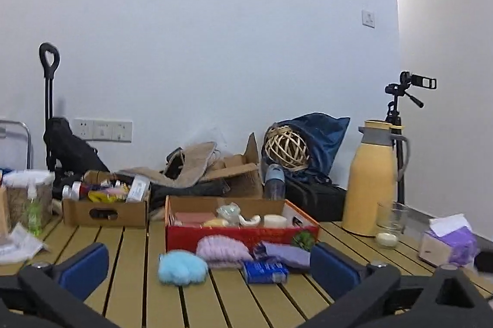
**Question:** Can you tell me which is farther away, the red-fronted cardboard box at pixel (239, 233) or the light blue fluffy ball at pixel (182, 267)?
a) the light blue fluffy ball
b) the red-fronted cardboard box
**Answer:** b) the red-fronted cardboard box

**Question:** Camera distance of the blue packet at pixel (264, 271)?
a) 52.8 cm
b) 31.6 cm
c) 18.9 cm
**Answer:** a) 52.8 cm

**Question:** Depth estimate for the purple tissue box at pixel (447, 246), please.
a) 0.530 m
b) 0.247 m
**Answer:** a) 0.530 m

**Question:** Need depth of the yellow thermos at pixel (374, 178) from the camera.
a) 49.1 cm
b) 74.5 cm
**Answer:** b) 74.5 cm

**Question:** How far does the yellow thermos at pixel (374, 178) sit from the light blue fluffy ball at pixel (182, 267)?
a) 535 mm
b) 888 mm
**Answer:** a) 535 mm

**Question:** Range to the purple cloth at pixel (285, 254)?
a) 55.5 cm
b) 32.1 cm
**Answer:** a) 55.5 cm

